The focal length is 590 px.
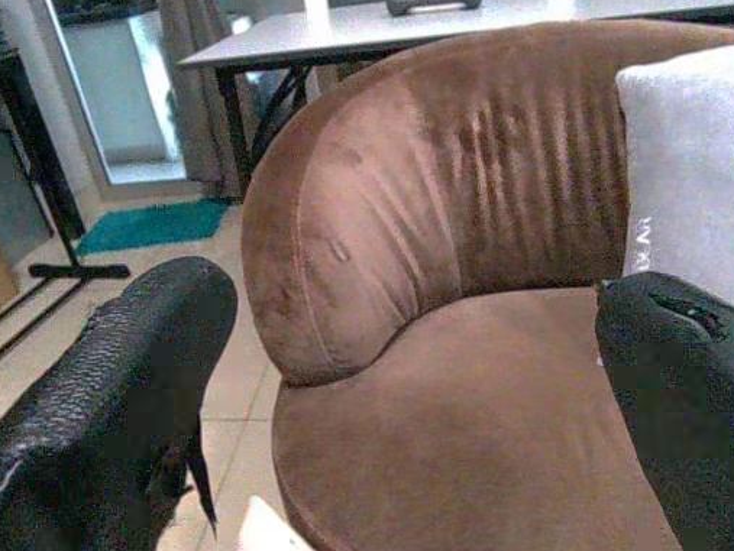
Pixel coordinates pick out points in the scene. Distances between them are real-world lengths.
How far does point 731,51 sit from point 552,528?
0.568 meters

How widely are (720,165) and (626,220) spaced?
0.685 feet

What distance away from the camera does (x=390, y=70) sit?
2.796 feet

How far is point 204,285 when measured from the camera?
0.301 ft

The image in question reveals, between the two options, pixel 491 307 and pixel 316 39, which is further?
pixel 316 39

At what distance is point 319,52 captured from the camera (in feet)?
3.273

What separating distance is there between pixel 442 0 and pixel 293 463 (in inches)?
38.07

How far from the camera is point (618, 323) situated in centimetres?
9.0

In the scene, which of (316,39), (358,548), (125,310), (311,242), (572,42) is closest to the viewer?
(125,310)

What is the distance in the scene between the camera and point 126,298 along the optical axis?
0.081 m

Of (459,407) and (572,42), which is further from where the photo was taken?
(572,42)

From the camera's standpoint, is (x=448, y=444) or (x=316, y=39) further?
(x=316, y=39)

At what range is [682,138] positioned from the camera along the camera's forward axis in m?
0.659

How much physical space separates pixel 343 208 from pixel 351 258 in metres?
0.063

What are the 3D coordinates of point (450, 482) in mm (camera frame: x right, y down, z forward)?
(83, 205, 594)

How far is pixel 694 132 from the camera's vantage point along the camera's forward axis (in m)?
0.651

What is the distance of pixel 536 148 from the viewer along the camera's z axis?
2.739 feet

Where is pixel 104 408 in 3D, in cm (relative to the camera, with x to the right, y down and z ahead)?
(-2.8, 1.4, 6.3)

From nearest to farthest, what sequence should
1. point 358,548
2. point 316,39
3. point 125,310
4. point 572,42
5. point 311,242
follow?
point 125,310
point 358,548
point 311,242
point 572,42
point 316,39

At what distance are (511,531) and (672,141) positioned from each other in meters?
0.460

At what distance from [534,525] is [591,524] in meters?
0.049

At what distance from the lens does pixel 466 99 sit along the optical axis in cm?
83.8

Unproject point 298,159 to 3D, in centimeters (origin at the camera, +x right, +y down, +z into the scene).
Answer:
(-8.7, -14.9, 75.0)
